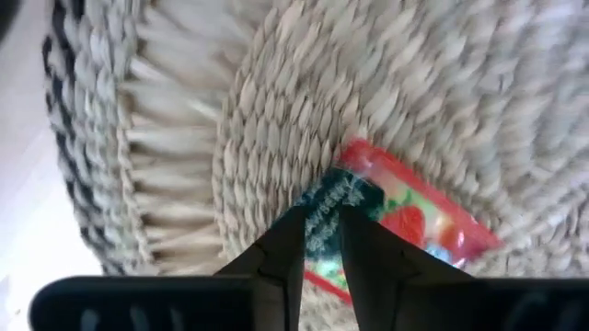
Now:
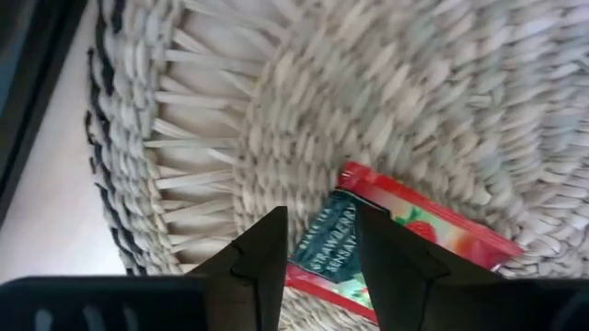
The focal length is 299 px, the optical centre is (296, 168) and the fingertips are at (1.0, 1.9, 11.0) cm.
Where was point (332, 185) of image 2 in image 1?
[323, 156]
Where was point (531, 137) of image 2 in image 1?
[529, 130]
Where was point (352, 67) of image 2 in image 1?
[365, 28]
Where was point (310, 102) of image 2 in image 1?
[314, 61]
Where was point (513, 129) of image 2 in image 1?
[513, 119]
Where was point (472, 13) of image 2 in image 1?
out of view
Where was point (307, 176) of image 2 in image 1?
[298, 144]
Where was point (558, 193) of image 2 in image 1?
[541, 189]
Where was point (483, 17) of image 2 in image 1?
out of view
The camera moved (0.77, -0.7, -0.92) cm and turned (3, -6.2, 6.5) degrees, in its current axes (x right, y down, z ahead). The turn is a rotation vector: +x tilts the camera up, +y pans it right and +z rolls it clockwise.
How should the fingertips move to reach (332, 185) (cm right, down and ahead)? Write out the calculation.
Match in image 1: (323, 156)
Lens distortion: small
Corrected for the turn = (323, 156) rotated by (-3, 6.2, -6.5) degrees = (355, 167)
Shift in x = 355 − 332 = 23 px
Pixels from centre = 355 − 296 = 59 px
Depth = (focal length × move right − pixels from centre × move ahead) / shift = (299 × 0.77 − 59 × (-0.92)) / 23 = (230.23 − (-54.28)) / 23 = 284.51 / 23 = 12.4 cm
Right of the camera = (x − centre x) × depth / focal length = (332 − 296) × 12.4 / 299 = 1.5 cm
Down from the camera = (y − centre y) × depth / focal length = (185 − 168) × 12.4 / 299 = 0.7 cm
From the fingertips = (right, down, depth) − fingertips = (1.5, 0.7, 12.4) − (1.0, 1.9, 11.0) = (0.5, -1.2, 1.4) cm
Between the fingers? no
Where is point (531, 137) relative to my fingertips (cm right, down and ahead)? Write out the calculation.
Match in image 1: (529, 130)
Lens distortion: small
Corrected for the turn = (529, 130) rotated by (-3, 6.2, -6.5) degrees = (578, 113)
Shift in x = 578 − 531 = 47 px
Pixels from centre = 578 − 296 = 282 px
Depth = (focal length × move right − pixels from centre × move ahead) / shift = (299 × 0.77 − 282 × (-0.92)) / 47 = (230.23 − (-259.44)) / 47 = 489.67 / 47 = 10.4 cm
Right of the camera = (x − centre x) × depth / focal length = (531 − 296) × 10.4 / 299 = 8.2 cm
Down from the camera = (y − centre y) × depth / focal length = (137 − 168) × 10.4 / 299 = -1.1 cm
From the fingertips = (right, down, depth) − fingertips = (8.2, -1.1, 10.4) − (1.0, 1.9, 11.0) = (7.2, -3.0, -0.6) cm
Between the fingers? no
